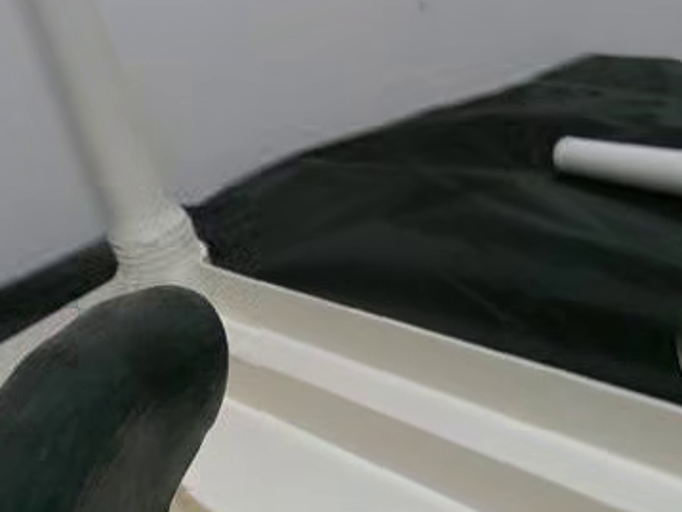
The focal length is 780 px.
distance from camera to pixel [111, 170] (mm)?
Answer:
About 434 mm from the camera.
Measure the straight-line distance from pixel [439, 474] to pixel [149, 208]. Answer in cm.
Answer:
~22.6 cm
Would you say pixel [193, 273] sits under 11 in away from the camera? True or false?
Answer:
false
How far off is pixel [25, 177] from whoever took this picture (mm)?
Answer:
The depth is 495 mm.
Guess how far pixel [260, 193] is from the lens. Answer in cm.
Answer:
Estimated at 55.3 cm.
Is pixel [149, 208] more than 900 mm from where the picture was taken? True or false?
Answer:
false
